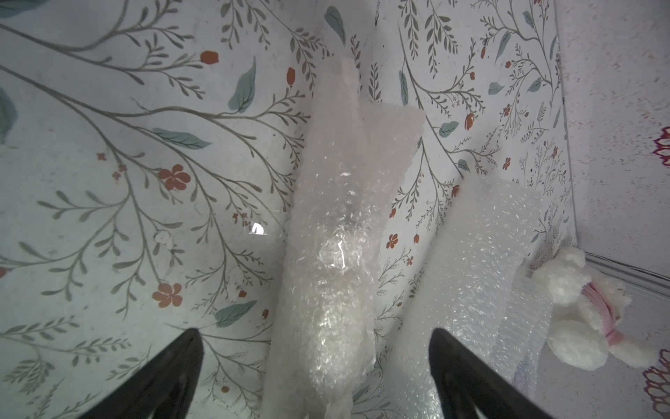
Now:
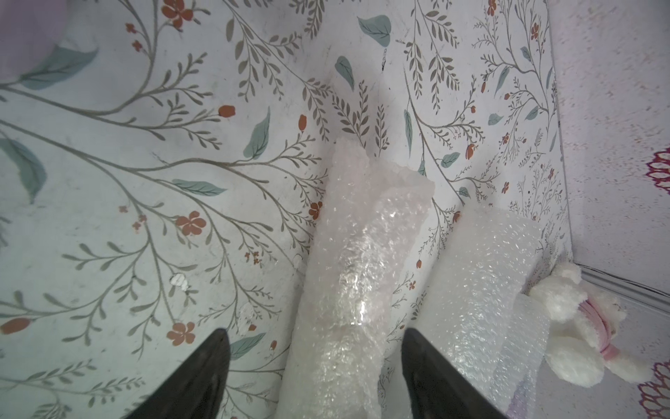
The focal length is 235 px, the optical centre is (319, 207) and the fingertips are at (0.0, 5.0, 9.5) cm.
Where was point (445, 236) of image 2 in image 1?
[443, 210]
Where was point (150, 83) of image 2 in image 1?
[126, 20]
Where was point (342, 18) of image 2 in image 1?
out of view
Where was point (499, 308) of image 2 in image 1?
[499, 280]
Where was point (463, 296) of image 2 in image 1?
[461, 269]
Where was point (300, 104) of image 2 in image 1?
[288, 55]
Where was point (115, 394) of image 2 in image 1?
[100, 354]
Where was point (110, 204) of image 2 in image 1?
[87, 150]
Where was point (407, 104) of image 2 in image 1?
[402, 64]
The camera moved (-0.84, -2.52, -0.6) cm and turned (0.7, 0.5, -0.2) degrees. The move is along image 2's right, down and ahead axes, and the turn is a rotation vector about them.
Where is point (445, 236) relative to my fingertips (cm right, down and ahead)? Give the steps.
Same point in image 1: (443, 210)
Lens distortion: small, but non-square pixels can throw off triangulation
Depth by eye ≈ 28.5 cm
Right of the camera ≈ 15.4 cm
Down from the camera ≈ 3.3 cm
Offset = (right, down, depth) - fingertips = (15.4, 3.3, 28.5) - (0.0, 5.0, 9.5) = (15.4, -1.7, 19.0) cm
Between the fingers? no
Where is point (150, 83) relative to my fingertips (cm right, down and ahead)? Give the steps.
Same point in image 1: (126, 20)
Lens distortion: small
Corrected for the turn = (126, 20) rotated by (-0.7, -0.5, 0.2) degrees = (125, 23)
Shift in y = 23 - 83 = -60 px
Pixels from centre = 23 - 207 = -184 px
Depth = (focal length * move down - pixels from centre * move ahead) / shift = (235 * (-2.52) - (-184) * (-0.6)) / (-60) = (-592.2 - 110.4) / (-60) = -702.6 / (-60) = 11.7 cm
Right of the camera ≈ -8.4 cm
Down from the camera ≈ -5.8 cm
Offset = (right, down, depth) - fingertips = (-8.4, -5.8, 11.7) - (0.0, 5.0, 9.5) = (-8.4, -10.8, 2.2) cm
Between the fingers? no
